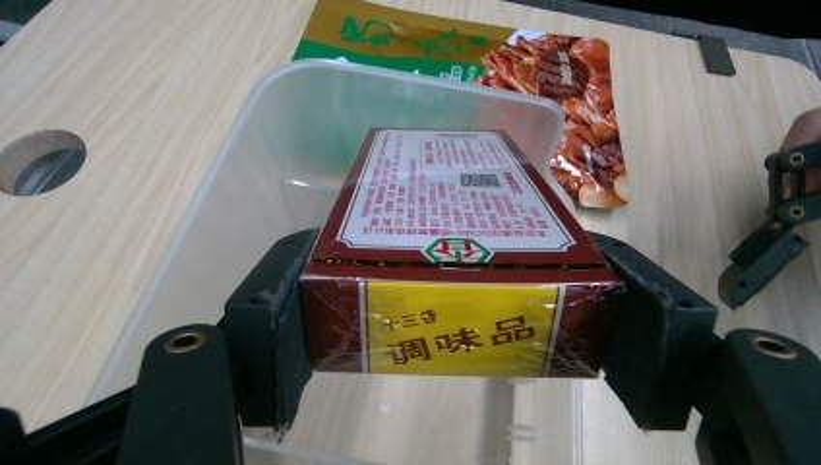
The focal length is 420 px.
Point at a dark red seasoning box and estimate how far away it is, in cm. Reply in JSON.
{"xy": [459, 283], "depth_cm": 7.4}
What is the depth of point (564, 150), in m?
0.27
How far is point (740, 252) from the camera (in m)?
0.19
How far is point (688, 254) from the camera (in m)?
0.25
